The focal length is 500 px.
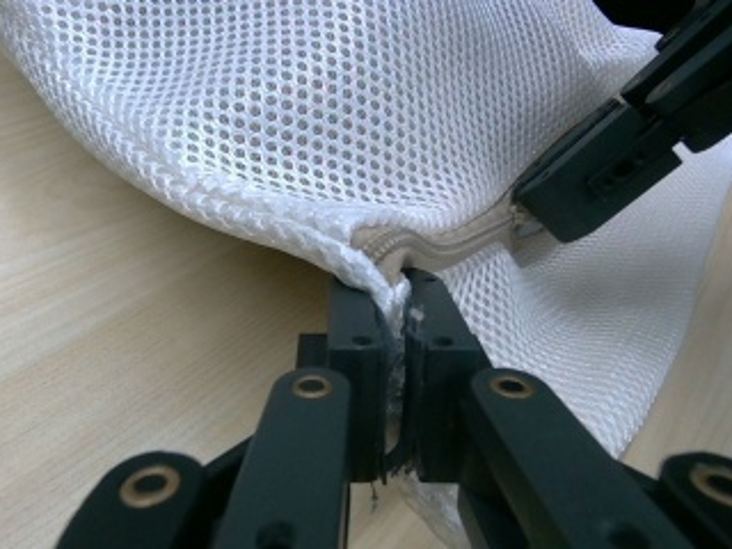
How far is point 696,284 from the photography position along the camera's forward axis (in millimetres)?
242

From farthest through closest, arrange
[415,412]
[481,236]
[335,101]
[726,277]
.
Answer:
[726,277]
[481,236]
[335,101]
[415,412]

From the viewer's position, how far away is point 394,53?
0.15 m

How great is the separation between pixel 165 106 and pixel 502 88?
0.12m

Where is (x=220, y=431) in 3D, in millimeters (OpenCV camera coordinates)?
(-45, 49, 153)

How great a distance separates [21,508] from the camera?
0.412 feet

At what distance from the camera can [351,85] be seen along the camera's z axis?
14.2 centimetres

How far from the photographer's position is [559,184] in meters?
0.16

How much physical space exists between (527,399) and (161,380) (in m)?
0.13

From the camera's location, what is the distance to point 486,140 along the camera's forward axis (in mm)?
174

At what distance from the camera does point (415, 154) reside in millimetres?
159

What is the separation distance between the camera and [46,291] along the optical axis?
0.17 metres

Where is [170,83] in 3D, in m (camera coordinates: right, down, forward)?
(-0.056, -0.055, 0.139)

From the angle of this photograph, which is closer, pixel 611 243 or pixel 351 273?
pixel 351 273

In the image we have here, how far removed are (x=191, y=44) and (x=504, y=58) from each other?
0.11 meters

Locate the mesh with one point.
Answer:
(371, 104)

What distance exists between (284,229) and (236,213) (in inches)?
0.53

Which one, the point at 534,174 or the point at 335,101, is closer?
the point at 335,101
